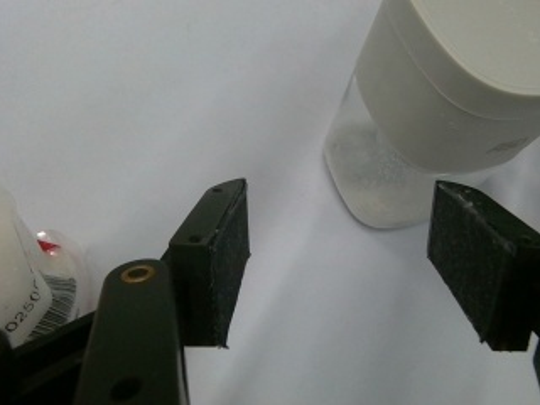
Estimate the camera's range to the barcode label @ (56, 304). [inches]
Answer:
approx. 5.0 inches
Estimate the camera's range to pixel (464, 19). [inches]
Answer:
approx. 4.6 inches
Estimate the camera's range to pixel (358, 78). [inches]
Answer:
approx. 6.3 inches
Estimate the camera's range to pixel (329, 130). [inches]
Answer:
approx. 8.3 inches
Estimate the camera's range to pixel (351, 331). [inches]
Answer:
approx. 7.1 inches
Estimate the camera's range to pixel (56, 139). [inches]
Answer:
approx. 8.2 inches
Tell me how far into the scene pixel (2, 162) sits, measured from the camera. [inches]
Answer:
approx. 7.8 inches
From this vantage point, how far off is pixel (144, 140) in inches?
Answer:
approx. 8.4 inches
